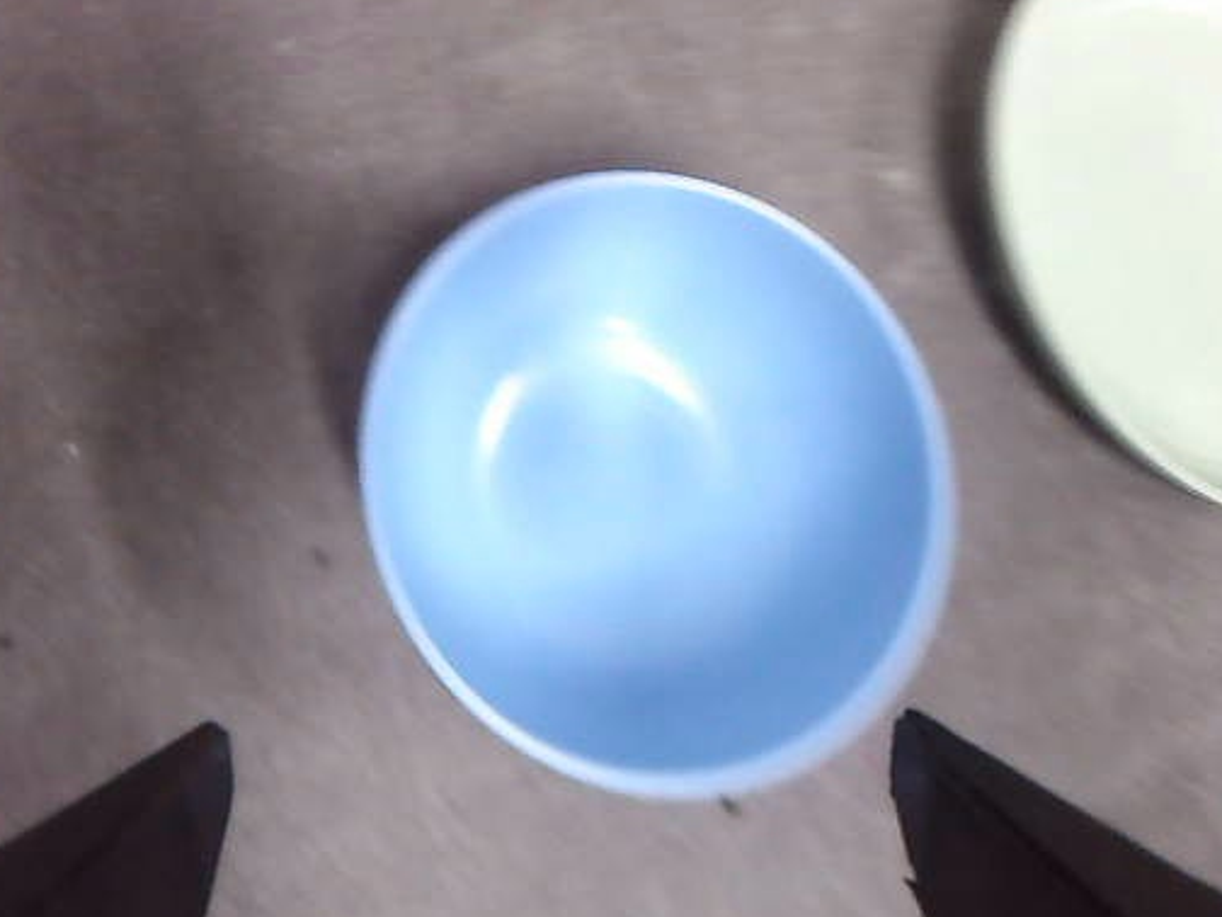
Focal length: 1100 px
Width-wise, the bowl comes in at 13.8 cm.
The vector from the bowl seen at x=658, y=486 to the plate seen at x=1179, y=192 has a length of 20.4 cm.
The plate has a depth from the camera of 35.3 cm.
